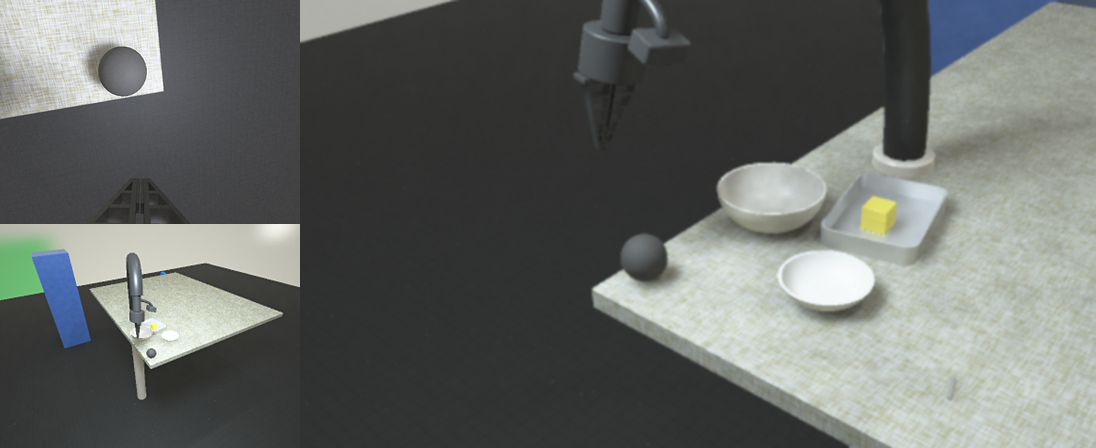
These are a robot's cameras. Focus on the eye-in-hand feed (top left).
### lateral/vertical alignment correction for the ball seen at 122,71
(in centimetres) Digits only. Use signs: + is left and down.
[1.9, -8.3]

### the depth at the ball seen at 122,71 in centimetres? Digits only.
21.0

